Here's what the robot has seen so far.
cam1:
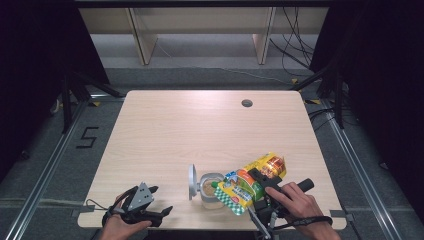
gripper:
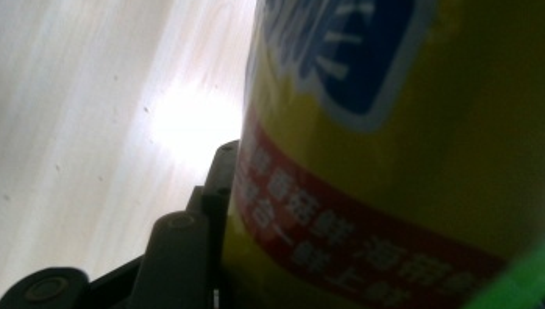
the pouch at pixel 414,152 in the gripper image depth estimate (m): 0.047
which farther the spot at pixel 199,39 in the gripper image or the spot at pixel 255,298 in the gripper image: spot at pixel 199,39 in the gripper image
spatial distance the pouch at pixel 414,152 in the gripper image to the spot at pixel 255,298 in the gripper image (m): 0.041
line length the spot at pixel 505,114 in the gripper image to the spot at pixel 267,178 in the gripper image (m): 0.036
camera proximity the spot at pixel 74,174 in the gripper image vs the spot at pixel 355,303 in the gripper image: spot at pixel 355,303 in the gripper image
